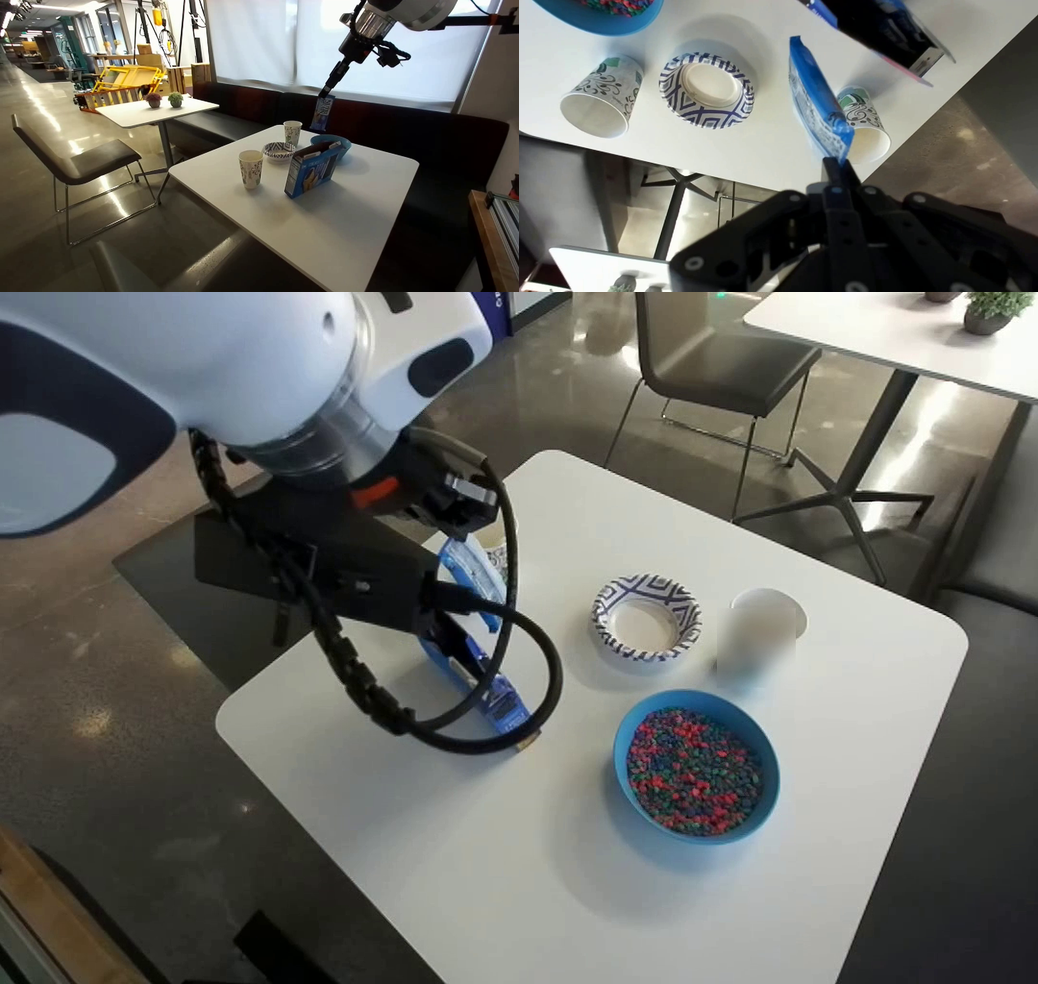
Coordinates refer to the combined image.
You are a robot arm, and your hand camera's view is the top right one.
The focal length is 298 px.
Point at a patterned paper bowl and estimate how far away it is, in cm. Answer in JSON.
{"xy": [730, 109], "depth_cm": 53.3}
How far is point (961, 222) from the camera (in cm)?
10.5
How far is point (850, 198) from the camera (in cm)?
12.2
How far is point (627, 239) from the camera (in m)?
2.954
